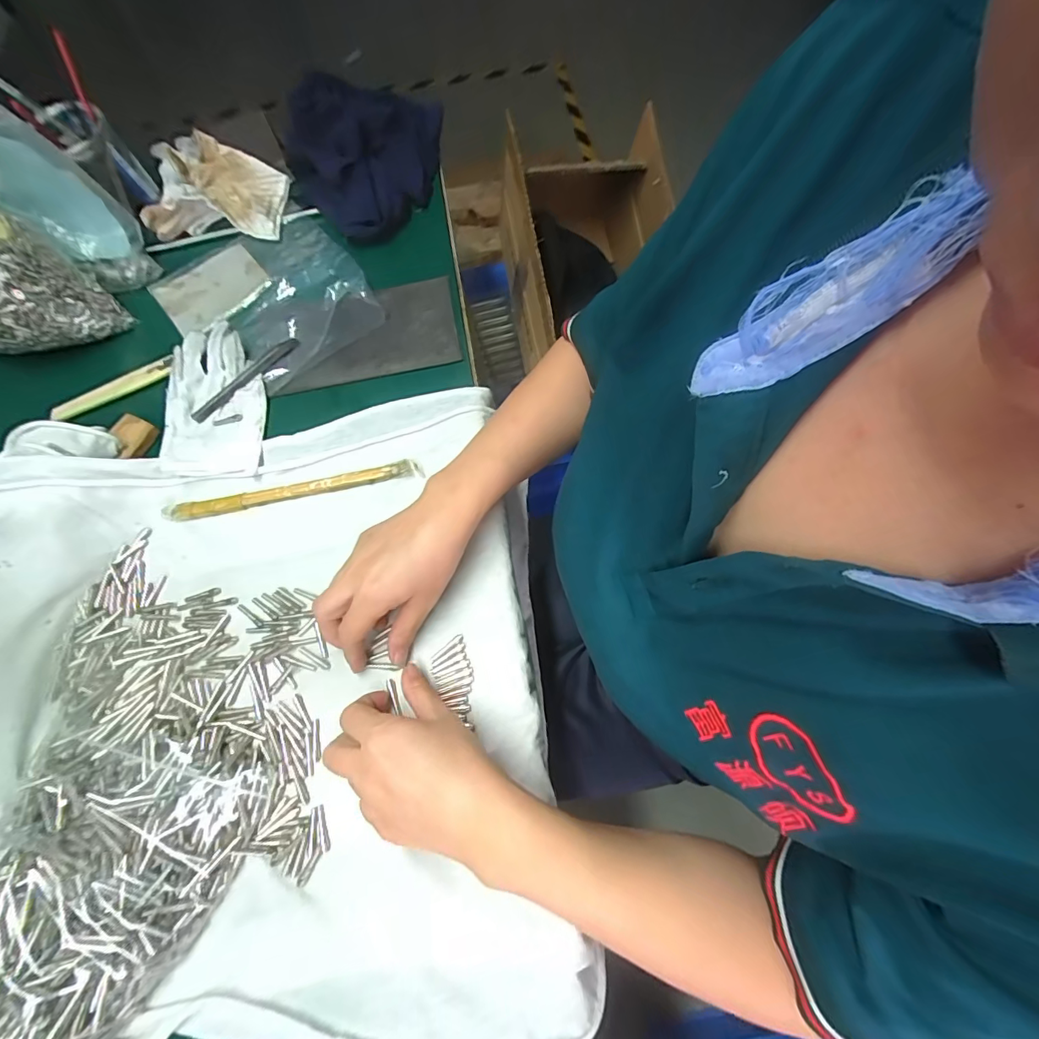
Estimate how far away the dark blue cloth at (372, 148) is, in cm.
47.5
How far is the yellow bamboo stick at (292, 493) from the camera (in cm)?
39.7
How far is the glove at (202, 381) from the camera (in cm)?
42.7
